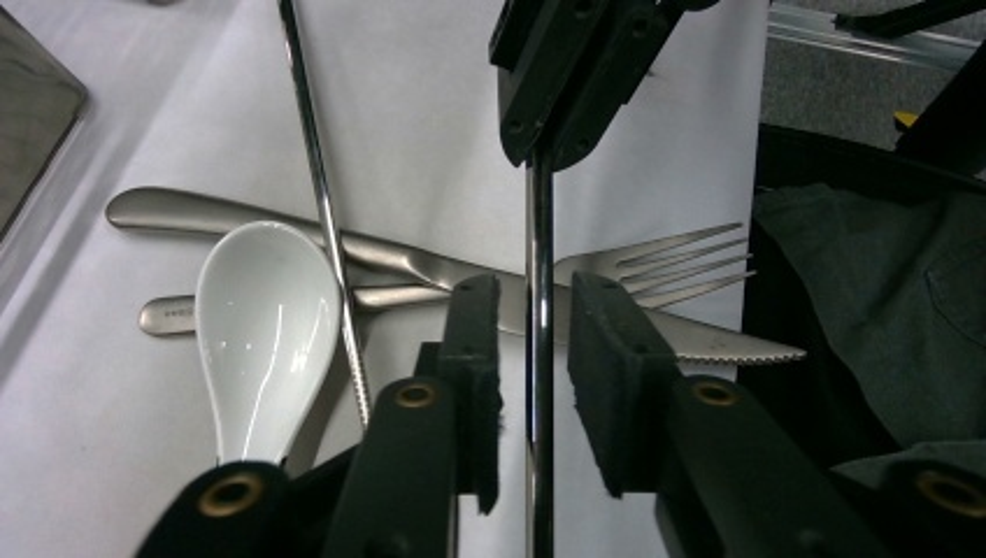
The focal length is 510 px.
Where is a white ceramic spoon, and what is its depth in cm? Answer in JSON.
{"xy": [261, 324], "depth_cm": 16.0}
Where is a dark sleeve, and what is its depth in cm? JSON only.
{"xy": [884, 303], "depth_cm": 22.4}
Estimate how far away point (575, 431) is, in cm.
15.7
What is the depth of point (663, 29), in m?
0.092
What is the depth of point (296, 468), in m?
0.151
